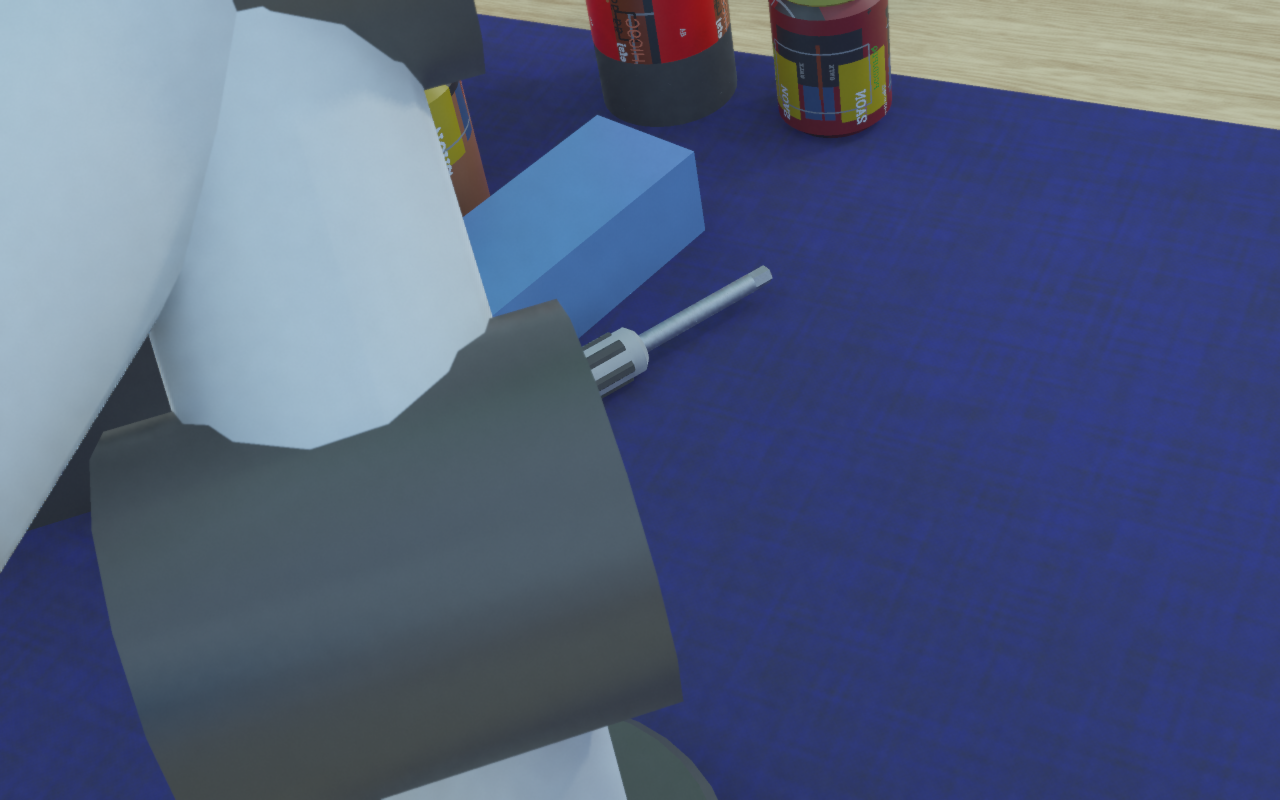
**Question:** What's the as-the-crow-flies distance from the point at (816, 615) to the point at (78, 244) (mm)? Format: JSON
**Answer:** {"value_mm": 356}

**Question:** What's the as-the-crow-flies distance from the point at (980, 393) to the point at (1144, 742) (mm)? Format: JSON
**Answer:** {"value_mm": 184}

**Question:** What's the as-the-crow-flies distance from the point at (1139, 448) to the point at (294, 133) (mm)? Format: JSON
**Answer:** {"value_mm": 414}

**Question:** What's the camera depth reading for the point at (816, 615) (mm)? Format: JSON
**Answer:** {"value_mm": 621}

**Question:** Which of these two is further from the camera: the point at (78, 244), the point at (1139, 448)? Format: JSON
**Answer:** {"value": "point at (1139, 448)"}

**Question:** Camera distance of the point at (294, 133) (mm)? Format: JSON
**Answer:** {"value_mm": 371}

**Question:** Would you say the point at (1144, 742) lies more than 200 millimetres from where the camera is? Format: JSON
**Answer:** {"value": true}

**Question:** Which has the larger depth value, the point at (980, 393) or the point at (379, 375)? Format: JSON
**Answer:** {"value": "point at (980, 393)"}

